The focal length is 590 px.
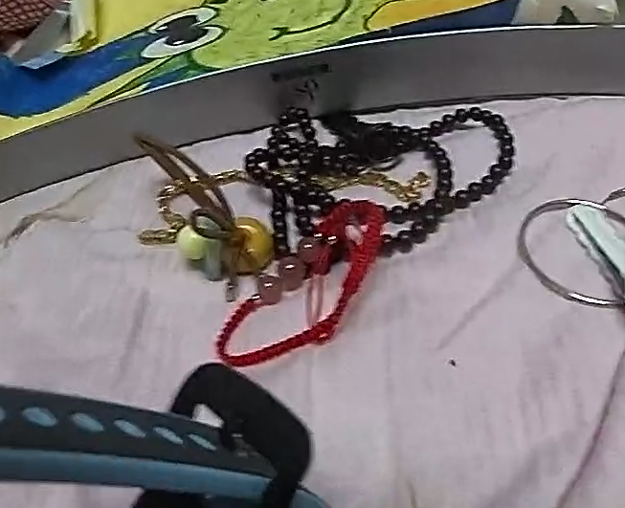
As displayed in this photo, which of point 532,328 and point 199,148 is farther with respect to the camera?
point 199,148

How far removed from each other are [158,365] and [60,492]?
0.150ft

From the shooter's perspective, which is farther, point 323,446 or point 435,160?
point 435,160

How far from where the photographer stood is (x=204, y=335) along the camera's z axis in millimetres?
169

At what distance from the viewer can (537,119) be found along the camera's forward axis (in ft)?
0.723

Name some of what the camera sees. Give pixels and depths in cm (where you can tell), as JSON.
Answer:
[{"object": "grey tray", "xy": [495, 56], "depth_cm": 22.5}, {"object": "red cord bracelet", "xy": [333, 219]}]

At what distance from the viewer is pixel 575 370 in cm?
13.6

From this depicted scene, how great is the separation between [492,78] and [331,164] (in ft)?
0.265

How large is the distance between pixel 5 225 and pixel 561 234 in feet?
0.747

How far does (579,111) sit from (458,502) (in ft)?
0.569

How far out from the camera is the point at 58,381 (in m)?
0.160

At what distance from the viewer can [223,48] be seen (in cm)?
33.5

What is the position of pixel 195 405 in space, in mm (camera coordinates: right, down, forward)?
(-16, 20, 77)

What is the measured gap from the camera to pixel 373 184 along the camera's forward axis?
210 mm

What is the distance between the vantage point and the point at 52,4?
18.25 inches

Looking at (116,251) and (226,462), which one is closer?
(226,462)

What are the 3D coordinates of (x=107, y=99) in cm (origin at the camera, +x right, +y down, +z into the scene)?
(-11.3, -9.6, 32.5)

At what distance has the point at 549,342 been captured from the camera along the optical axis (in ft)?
0.472
